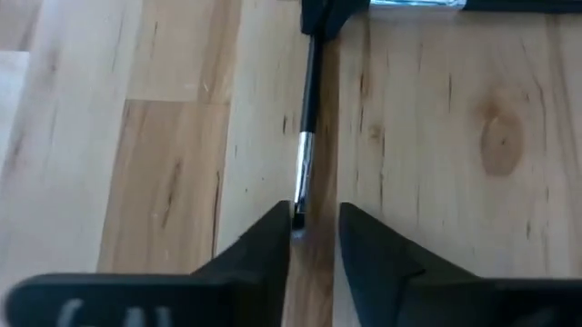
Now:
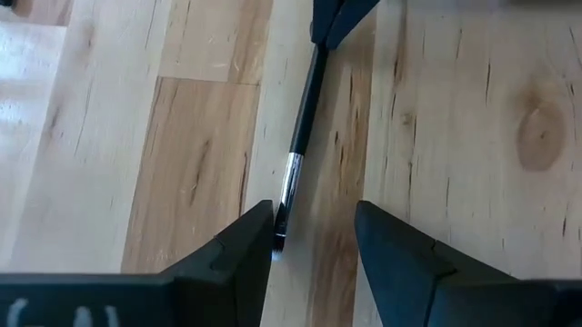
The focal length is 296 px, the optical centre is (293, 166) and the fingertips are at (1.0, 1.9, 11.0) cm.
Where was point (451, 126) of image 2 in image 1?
[417, 137]
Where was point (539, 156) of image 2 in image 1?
[501, 162]
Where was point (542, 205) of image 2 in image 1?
[506, 209]
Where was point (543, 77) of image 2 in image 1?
[501, 88]
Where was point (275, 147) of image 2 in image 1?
[248, 165]
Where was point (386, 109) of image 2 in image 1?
[354, 123]
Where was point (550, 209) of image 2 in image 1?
[514, 212]
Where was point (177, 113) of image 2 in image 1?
[147, 135]
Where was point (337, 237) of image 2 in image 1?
[313, 252]
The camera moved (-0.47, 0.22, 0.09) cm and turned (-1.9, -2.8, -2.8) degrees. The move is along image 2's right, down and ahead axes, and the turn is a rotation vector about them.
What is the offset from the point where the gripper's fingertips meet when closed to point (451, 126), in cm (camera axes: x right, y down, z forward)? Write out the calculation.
Same point in image 1: (417, 137)
Lens distortion: small
With the camera's turn undone = (417, 137) rotated by (1.9, 2.8, 2.8) degrees = (436, 133)
Disparity in x = 436 - 451 = -15 px
Pixels from centre = 436 - 293 = 143 px
Depth = (focal length × move right - pixels from centre × move ahead) / disparity = (296 × (-0.47) - 143 × 0.09) / (-15) = (-139.12 - 12.87) / (-15) = -151.99 / (-15) = 10.1 cm
Right of the camera = (x - centre x) × depth / focal length = (451 - 293) × 10.1 / 296 = 5.4 cm
Down from the camera = (y - centre y) × depth / focal length = (126 - 166) × 10.1 / 296 = -1.4 cm
From the fingertips = (right, down, depth) - fingertips = (5.4, -1.4, 10.1) - (1.0, 1.9, 11.0) = (4.4, -3.3, -0.9) cm
If I closed now, would that point be between the fingertips? no
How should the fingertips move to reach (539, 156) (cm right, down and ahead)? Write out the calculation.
Same point in image 1: (501, 162)
Lens distortion: small
With the camera's turn undone = (501, 162) rotated by (1.9, 2.8, 2.8) degrees = (524, 163)
Disparity in x = 524 - 539 = -15 px
Pixels from centre = 524 - 293 = 231 px
Depth = (focal length × move right - pixels from centre × move ahead) / disparity = (296 × (-0.47) - 231 × 0.09) / (-15) = (-139.12 - 20.79) / (-15) = -159.91 / (-15) = 10.7 cm
Right of the camera ≈ 9.1 cm
Down from the camera ≈ -0.4 cm
From the fingertips = (right, down, depth) - fingertips = (9.1, -0.4, 10.7) - (1.0, 1.9, 11.0) = (8.1, -2.3, -0.3) cm
If I closed now, would that point be between the fingertips? no
